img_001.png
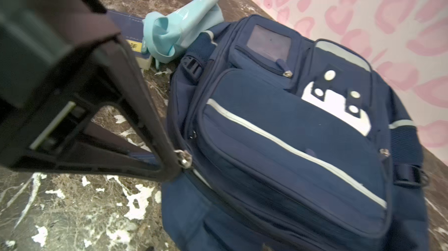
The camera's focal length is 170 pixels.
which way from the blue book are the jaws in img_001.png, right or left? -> Right
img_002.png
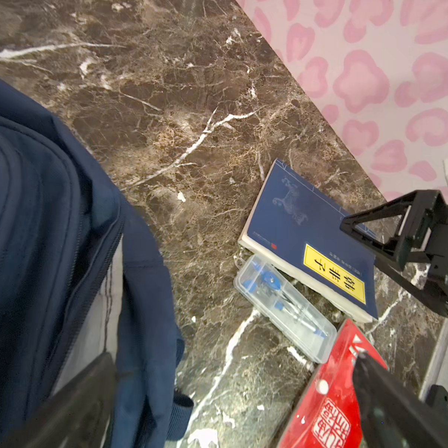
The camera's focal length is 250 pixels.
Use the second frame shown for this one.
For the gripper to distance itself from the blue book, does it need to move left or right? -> Left
